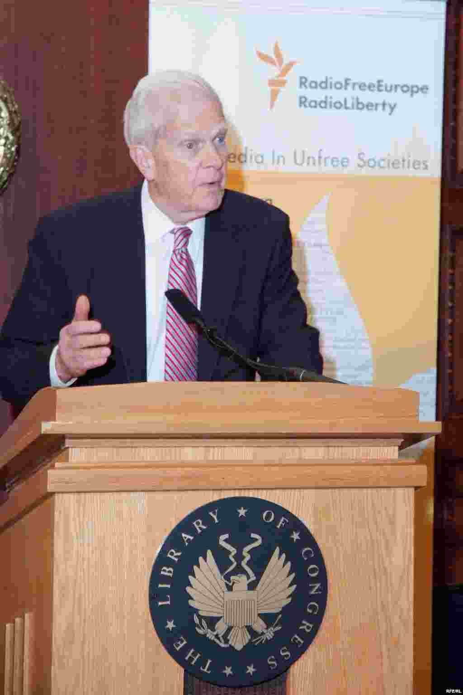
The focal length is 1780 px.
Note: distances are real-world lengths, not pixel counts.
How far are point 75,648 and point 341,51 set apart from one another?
5.04 metres

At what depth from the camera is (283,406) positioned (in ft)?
9.01

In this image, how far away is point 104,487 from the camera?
8.47 ft

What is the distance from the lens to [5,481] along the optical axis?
3.68m

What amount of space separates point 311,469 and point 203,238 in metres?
2.38

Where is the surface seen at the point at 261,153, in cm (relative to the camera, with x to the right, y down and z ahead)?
(12, -78, 720)

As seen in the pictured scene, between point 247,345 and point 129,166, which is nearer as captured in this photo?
point 247,345

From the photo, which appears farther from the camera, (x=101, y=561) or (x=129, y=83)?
(x=129, y=83)

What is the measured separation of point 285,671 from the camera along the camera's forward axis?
2.68 m

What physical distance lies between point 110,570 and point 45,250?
2.48 m

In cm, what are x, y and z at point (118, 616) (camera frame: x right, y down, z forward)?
(-16, 39, 258)

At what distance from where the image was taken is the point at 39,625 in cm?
272

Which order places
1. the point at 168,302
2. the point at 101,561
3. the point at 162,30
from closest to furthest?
the point at 101,561 → the point at 168,302 → the point at 162,30

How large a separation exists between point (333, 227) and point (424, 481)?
15.0 ft

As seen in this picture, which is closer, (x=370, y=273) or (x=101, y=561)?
(x=101, y=561)

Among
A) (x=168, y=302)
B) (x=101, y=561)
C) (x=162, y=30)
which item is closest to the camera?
(x=101, y=561)

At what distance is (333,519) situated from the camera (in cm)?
273

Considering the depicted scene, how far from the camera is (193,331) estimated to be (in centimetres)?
436

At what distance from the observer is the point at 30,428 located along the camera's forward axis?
289cm

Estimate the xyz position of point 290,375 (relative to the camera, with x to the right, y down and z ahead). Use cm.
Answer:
(11, 5, 323)

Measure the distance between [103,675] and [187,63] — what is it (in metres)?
4.80

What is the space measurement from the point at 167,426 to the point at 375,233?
4.83 meters

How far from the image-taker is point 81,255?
4.90 m
